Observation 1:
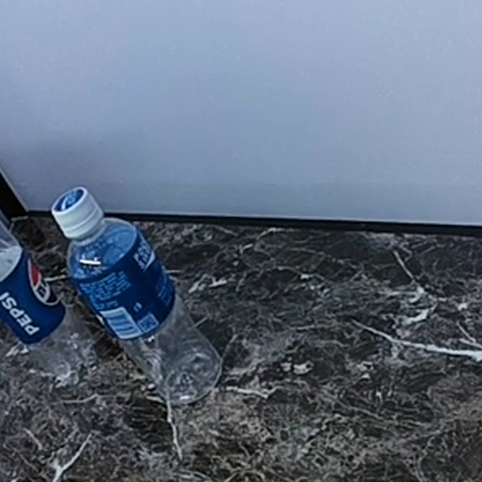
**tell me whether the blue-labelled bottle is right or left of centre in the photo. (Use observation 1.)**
Left

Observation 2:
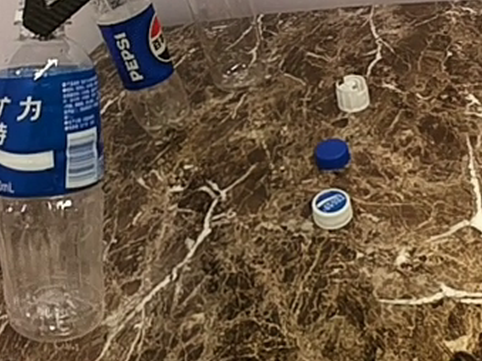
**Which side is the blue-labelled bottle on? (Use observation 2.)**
Left

